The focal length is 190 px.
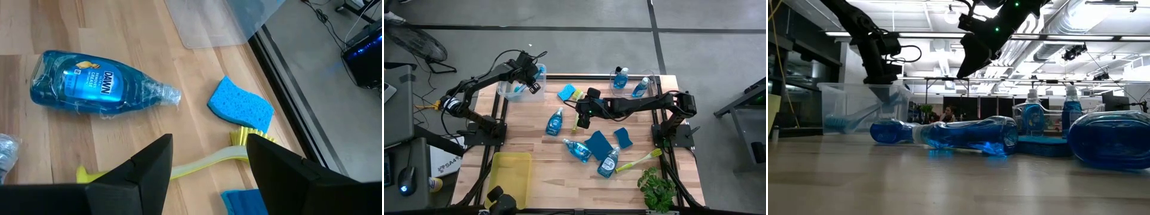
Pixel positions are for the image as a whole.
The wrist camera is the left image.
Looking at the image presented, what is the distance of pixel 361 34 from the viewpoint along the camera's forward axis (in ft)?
7.886

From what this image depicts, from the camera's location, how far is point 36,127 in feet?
0.712

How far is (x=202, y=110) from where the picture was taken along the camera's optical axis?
30.4 centimetres

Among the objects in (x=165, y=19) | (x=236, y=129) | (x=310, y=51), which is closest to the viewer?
(x=236, y=129)

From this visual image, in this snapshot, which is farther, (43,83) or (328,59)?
(328,59)

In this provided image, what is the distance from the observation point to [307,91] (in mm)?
1882

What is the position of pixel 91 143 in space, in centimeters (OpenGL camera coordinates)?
(-12.4, -4.2, -23.0)

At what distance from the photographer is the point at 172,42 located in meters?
0.344

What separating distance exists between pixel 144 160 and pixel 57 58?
0.211m

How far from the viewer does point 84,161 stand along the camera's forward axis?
0.718 feet

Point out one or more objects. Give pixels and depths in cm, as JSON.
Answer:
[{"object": "yellow-green brush", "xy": [203, 162], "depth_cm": 25.1}]

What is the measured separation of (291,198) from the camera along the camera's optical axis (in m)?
0.067

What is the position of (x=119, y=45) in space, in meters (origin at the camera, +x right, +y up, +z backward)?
(-0.118, 0.098, -0.303)

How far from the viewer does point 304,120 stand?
0.357m

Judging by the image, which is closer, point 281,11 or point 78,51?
point 78,51

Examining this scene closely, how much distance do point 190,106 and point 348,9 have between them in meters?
3.736

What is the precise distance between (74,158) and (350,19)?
3.925 meters

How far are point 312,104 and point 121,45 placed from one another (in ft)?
6.402
